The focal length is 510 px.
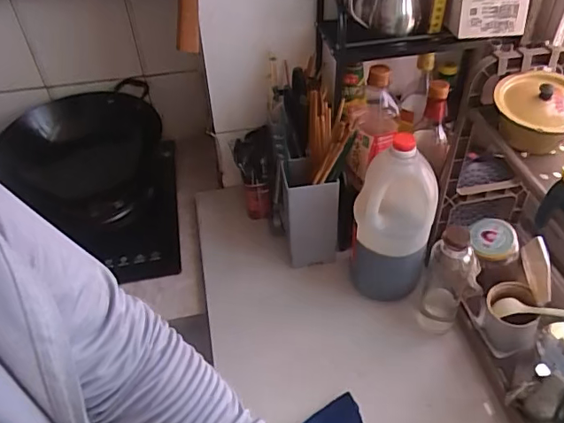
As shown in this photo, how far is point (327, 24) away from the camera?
79.8cm

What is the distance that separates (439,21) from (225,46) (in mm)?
340

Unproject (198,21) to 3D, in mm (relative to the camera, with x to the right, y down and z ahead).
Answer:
(-130, -298, 805)

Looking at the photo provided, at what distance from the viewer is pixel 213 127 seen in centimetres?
96.2

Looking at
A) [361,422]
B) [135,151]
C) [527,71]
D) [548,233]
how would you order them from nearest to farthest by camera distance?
[527,71] → [361,422] → [548,233] → [135,151]

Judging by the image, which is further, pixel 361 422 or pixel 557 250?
pixel 557 250

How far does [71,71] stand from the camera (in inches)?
41.62

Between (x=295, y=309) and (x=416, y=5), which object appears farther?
(x=295, y=309)

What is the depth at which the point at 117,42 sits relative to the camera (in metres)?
1.039

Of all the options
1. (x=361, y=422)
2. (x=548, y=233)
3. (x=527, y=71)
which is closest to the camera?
(x=527, y=71)

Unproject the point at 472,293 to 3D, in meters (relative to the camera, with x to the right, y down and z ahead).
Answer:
(0.293, 0.126, 0.768)

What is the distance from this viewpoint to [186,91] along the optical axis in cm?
113.2

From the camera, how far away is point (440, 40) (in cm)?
76.4

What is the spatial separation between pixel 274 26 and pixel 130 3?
34.6cm

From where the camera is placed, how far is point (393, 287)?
845 mm

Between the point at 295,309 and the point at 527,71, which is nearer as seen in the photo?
the point at 527,71

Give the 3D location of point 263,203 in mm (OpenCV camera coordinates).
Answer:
(-34, -16, 954)

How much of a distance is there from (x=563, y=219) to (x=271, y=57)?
1.715 ft

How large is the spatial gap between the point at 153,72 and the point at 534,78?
767mm

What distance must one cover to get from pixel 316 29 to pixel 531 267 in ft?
1.607

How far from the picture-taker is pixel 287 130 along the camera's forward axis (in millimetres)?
859

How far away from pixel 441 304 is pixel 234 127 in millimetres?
484

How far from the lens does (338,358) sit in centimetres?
79.3
